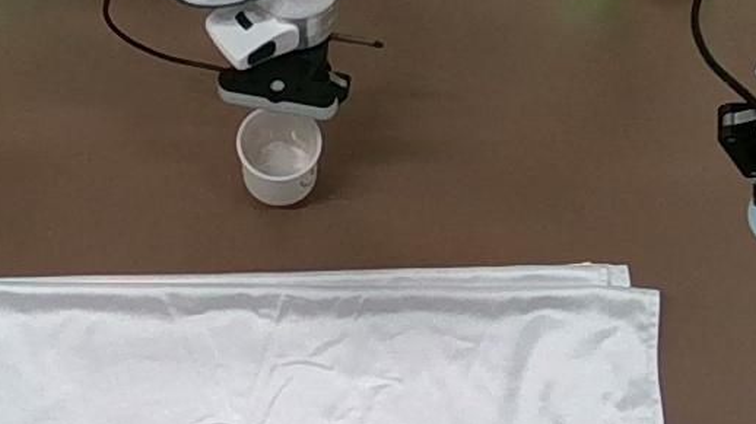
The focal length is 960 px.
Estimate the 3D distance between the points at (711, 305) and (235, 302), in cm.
54.7
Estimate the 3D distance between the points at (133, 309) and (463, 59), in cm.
52.4
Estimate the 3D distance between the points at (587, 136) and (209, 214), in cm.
47.5
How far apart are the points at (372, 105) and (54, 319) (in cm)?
47.0
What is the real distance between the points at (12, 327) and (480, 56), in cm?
66.9
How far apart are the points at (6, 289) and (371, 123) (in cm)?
48.4
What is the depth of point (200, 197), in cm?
116.0
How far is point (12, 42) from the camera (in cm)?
124.4
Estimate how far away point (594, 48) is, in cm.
121.9
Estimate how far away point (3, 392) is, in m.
1.084
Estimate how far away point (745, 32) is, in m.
1.228
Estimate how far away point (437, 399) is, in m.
1.065
